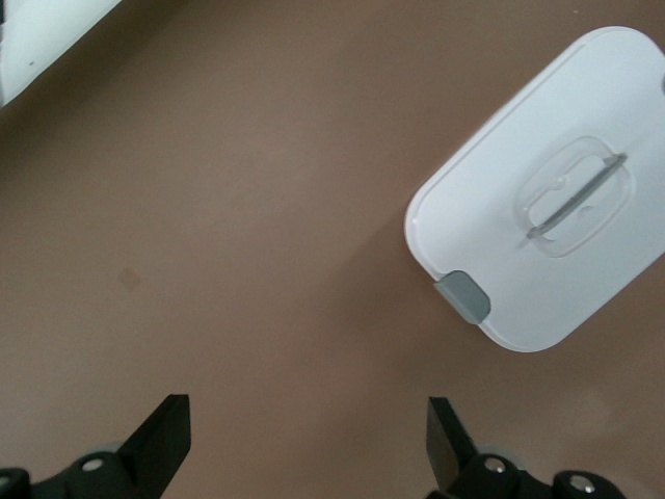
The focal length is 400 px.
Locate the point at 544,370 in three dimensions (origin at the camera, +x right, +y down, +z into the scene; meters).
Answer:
(0.325, 0.181, 0.620)

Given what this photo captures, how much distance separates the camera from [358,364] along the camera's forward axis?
610 millimetres

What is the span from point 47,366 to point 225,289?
0.985 ft

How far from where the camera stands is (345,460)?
0.638 meters

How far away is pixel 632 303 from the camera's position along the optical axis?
1.990ft

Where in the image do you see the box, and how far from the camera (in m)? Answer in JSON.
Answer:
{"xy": [550, 198], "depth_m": 0.426}

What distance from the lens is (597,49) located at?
406mm

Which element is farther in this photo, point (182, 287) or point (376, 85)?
point (182, 287)

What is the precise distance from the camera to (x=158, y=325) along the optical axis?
0.595 m

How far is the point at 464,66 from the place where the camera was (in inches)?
21.40

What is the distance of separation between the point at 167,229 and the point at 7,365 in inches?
12.85

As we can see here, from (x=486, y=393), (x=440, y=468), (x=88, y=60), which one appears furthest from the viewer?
(x=486, y=393)

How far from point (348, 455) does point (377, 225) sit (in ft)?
1.210

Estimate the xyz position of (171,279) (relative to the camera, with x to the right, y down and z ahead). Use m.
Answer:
(-0.238, 0.036, 0.584)

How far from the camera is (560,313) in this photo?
452mm

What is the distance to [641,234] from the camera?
1.432ft

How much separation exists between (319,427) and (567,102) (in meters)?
0.547

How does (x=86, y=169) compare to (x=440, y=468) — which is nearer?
(x=440, y=468)
